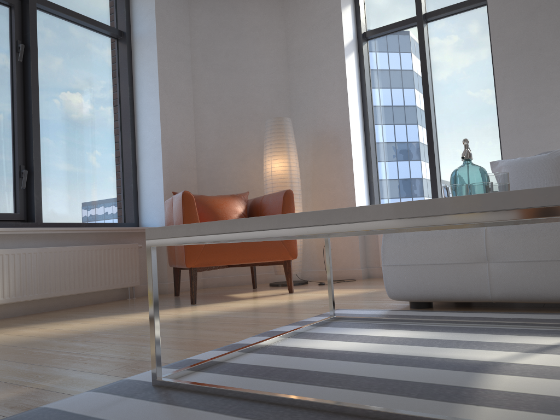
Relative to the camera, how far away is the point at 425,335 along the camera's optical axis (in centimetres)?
176

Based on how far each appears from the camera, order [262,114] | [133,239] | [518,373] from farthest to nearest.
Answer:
[262,114] > [133,239] > [518,373]

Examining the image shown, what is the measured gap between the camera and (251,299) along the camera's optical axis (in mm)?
3444

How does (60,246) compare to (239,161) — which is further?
(239,161)

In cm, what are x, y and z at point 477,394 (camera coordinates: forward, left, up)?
(110, -45, -42)

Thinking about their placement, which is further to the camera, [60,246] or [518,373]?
[60,246]

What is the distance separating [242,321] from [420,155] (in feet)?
9.80

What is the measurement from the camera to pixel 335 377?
1.30 metres

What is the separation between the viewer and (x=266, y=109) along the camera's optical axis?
4962 mm

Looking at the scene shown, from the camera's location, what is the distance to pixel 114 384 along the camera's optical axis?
53.9 inches

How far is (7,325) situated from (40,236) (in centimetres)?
81

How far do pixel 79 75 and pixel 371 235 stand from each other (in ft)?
9.96

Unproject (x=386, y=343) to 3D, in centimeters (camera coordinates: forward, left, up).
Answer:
(167, -37, -46)

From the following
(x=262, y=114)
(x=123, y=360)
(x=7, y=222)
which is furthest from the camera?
(x=262, y=114)

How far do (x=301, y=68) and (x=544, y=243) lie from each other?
3.40 m

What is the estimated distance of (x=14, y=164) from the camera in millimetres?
3723

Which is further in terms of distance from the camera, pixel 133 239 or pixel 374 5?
pixel 374 5

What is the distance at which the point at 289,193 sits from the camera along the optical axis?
12.2 ft

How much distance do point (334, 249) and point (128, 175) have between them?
207 centimetres

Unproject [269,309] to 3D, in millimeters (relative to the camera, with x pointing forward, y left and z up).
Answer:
(2833, 62, -583)

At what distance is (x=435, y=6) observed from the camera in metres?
4.70

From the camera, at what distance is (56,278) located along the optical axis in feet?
11.4

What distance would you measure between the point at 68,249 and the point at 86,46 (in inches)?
76.5
